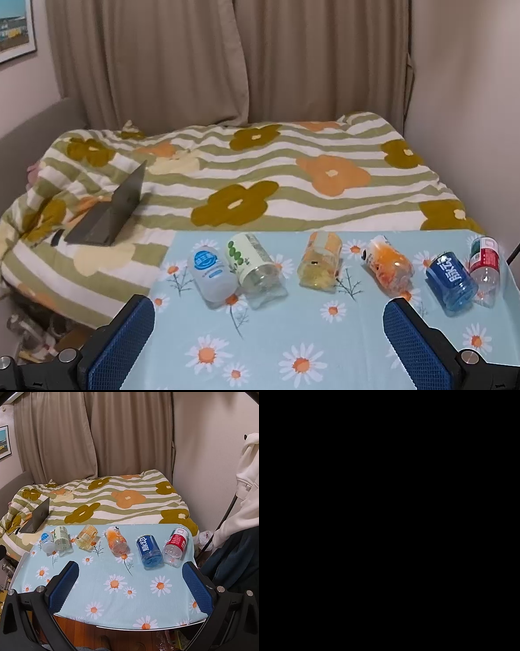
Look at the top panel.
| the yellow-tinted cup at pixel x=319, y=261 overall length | 94 mm |
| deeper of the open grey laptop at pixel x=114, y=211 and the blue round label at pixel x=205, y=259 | the open grey laptop |
